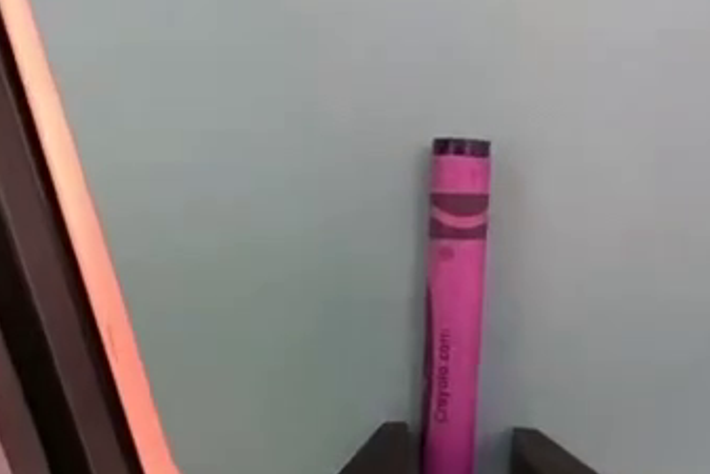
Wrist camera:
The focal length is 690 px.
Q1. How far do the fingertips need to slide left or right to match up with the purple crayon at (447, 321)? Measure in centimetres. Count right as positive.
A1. -0.3

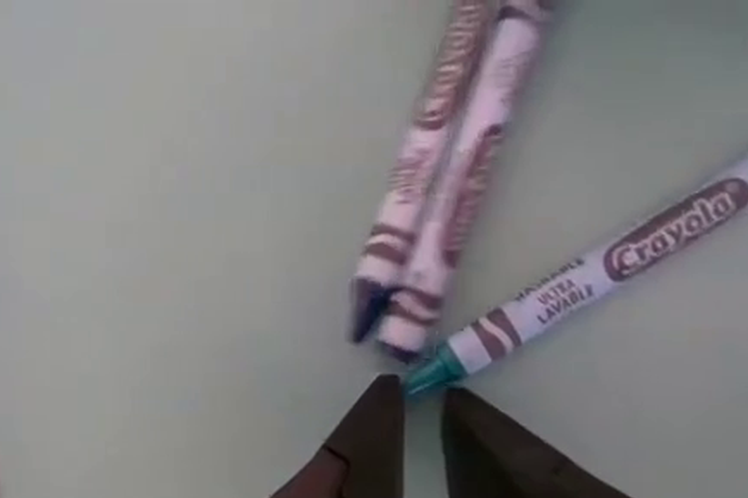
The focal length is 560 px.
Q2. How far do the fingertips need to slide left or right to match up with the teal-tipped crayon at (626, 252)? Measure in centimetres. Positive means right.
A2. 3.3

